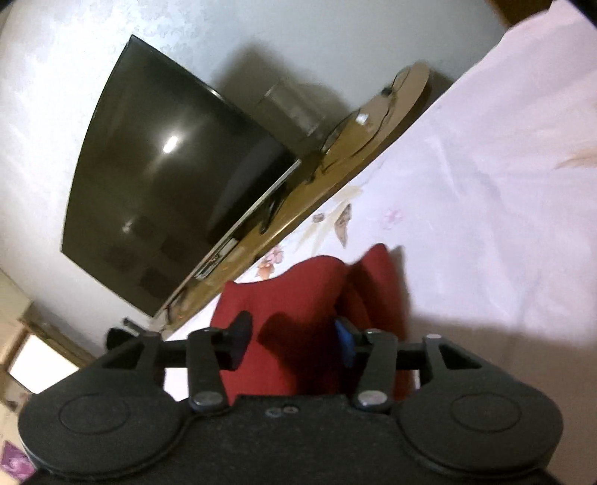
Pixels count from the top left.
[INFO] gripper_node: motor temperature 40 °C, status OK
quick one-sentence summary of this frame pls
A tilted view past a black gripper shows a bunched red cloth on a pale printed sheet, with a dark TV on a wooden shelf behind.
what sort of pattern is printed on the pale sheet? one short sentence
It has a scattered floral print.
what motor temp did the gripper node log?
40 °C
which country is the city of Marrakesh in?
Morocco
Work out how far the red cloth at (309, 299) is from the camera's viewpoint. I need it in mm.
149 millimeters.
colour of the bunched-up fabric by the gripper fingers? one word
Red
